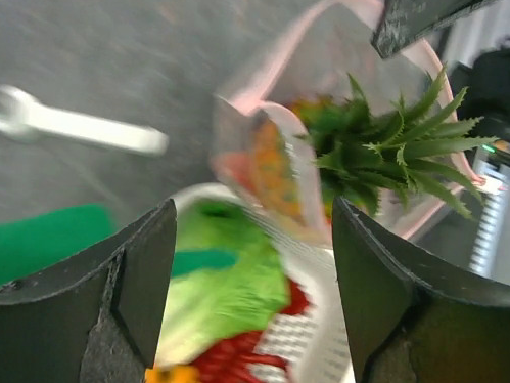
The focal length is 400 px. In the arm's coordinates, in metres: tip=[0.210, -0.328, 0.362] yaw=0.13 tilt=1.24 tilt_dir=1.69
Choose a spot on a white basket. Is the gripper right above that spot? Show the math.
White basket: at (311, 339)
Spot straight below the gripper: (246, 269)
Error right in the picture: about 0.075 m
Error up in the picture: about -0.068 m
Picture right, in the arm's axes = (cos(yaw), sin(yaw)) = (cos(0.13), sin(0.13)) = (0.992, 0.130)
Picture up, in the arm's axes = (-sin(yaw), cos(yaw)) = (-0.130, 0.992)
Move = error right * picture right + error up * picture up = 0.075 * (0.992, 0.130) + (-0.068) * (-0.130, 0.992) = (0.083, -0.058) m
New position = tip + move = (0.210, -0.328) + (0.083, -0.058) = (0.293, -0.386) m
Distance to move = sqrt(0.083^2 + (-0.058)^2) = 0.101 m
Lined up (within 0.02 m)? 0.101 >= 0.02, so no
